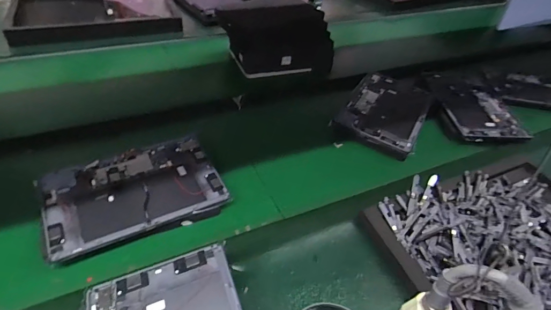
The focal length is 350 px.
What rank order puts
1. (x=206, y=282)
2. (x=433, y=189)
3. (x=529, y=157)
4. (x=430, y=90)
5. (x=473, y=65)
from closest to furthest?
(x=206, y=282)
(x=433, y=189)
(x=529, y=157)
(x=430, y=90)
(x=473, y=65)

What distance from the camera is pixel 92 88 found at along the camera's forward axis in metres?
0.88

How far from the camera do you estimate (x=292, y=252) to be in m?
0.52

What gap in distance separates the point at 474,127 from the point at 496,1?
0.92m

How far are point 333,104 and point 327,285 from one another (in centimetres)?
40.1

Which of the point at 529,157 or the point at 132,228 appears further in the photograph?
the point at 529,157

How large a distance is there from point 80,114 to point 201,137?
38.8 cm

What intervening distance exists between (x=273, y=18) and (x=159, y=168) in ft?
1.84

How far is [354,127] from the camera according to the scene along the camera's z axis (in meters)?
0.71

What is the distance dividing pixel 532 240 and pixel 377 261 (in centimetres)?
22.6

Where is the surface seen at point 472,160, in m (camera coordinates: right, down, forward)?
(0.374, 0.010, 0.664)

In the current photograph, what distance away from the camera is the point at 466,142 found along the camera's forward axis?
2.368 feet

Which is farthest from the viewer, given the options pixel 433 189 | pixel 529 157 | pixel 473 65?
pixel 473 65

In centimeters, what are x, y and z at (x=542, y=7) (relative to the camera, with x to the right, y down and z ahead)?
(71.2, -39.3, 93.5)

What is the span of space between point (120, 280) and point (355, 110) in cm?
55.0

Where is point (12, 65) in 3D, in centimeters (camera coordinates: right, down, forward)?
(-63.5, -21.6, 84.6)

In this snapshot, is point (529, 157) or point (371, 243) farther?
point (529, 157)

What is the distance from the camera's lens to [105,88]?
876 mm

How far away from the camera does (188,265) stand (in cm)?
43.7

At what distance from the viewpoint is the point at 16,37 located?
85.2 cm

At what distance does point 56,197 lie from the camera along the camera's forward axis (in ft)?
1.73

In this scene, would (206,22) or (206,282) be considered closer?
(206,282)

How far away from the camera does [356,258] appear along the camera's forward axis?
1.713 ft
